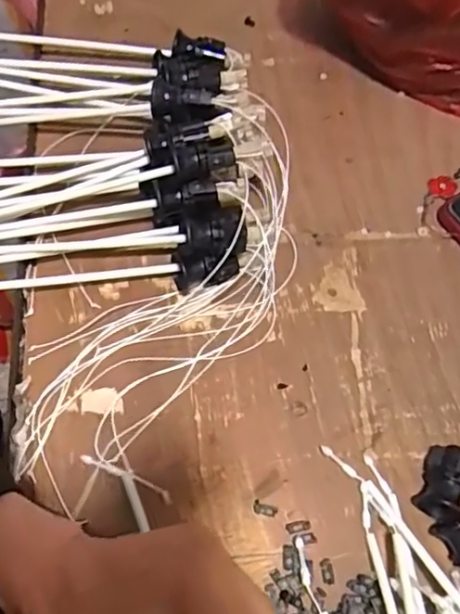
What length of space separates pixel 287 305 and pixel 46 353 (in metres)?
0.181

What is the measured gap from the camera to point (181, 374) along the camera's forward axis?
418mm

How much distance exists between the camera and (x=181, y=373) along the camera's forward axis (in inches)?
16.45

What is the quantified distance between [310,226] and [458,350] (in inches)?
5.80

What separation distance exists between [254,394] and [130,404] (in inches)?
3.45

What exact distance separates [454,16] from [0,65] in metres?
0.362

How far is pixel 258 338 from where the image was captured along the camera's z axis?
1.435 ft

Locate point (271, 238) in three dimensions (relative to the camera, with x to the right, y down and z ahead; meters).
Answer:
(0.029, -0.048, 0.435)

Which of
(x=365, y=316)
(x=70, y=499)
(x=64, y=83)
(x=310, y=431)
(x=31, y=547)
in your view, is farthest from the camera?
(x=64, y=83)

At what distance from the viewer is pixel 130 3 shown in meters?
0.577

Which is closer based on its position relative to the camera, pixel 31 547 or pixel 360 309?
pixel 31 547

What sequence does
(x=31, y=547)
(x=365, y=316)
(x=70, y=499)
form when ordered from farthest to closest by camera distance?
(x=365, y=316) → (x=70, y=499) → (x=31, y=547)

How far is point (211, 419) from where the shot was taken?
40.6cm

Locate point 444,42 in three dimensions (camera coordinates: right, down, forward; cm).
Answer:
(16.6, -20.5, 48.5)

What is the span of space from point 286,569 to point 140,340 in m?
0.182

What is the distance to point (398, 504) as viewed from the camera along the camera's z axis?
401 millimetres

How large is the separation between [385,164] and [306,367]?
202mm

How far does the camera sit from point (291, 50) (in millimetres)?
573

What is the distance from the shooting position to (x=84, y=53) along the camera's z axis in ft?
1.729

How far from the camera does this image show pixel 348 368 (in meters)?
0.436

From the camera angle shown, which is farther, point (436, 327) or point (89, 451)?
point (436, 327)

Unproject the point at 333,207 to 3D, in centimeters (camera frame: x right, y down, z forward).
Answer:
(8.4, -8.0, 49.4)
